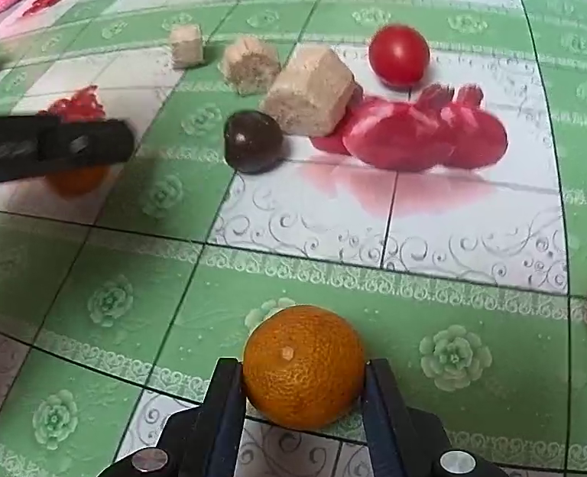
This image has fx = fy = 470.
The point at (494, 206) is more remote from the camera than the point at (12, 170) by 6.3 centimetres.
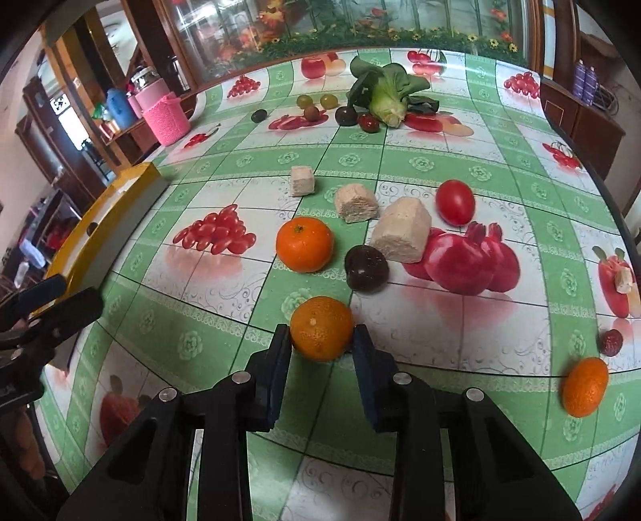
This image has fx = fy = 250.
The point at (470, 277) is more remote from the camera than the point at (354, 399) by 2.0 centimetres.
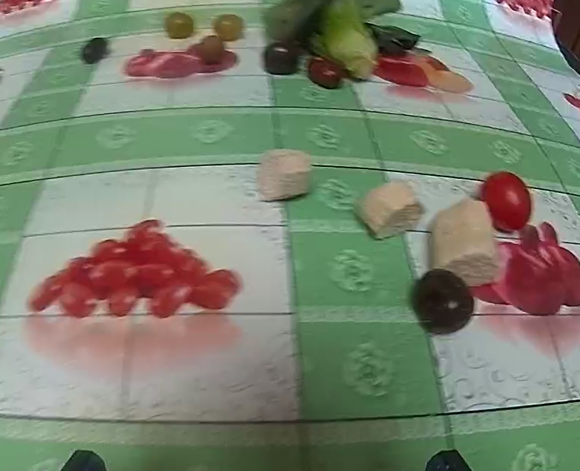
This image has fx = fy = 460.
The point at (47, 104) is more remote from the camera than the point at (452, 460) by 19.6 centimetres.
